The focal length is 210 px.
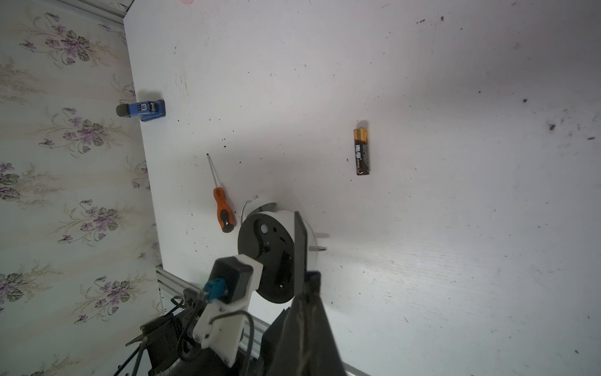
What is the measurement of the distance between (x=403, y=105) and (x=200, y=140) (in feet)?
1.287

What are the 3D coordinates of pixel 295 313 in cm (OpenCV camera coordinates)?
(-0.2, 4.5, 8.1)

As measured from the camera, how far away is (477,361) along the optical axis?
204 millimetres

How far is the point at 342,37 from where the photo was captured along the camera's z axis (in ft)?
0.787

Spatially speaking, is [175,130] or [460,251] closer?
[460,251]

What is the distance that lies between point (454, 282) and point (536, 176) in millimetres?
109

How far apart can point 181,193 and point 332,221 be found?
42.7cm

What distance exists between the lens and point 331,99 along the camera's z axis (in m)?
0.258

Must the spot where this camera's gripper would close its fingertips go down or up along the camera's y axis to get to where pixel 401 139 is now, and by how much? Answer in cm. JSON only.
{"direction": "up", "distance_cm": 9.6}

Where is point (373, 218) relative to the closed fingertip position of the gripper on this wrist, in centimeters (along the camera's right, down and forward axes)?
(8.3, -1.6, 15.1)

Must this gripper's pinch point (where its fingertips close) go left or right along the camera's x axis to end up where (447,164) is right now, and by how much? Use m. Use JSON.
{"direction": "right", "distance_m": 0.136}

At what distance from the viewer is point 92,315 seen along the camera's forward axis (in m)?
0.589

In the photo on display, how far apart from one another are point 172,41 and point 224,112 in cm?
23.7

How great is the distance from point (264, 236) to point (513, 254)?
0.255 meters

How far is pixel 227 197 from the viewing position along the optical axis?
41.3 centimetres

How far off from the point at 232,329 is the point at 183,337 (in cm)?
4.6

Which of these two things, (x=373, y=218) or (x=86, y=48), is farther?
(x=86, y=48)

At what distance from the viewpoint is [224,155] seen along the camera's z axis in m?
0.400

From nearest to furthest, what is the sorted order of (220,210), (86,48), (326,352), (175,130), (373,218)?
(326,352)
(373,218)
(220,210)
(175,130)
(86,48)

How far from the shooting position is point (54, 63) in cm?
54.2

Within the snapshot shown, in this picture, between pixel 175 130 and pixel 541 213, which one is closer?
pixel 541 213

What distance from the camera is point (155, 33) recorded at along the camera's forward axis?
0.503 metres

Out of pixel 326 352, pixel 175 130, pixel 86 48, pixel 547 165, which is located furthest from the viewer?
pixel 86 48

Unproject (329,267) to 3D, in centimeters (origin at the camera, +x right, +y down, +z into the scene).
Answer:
(3.8, 10.4, 29.1)

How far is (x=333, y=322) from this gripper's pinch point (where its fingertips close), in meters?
0.246

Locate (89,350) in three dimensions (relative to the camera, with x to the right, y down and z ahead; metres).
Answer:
(-0.592, 0.424, 0.585)

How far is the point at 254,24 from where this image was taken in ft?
1.032
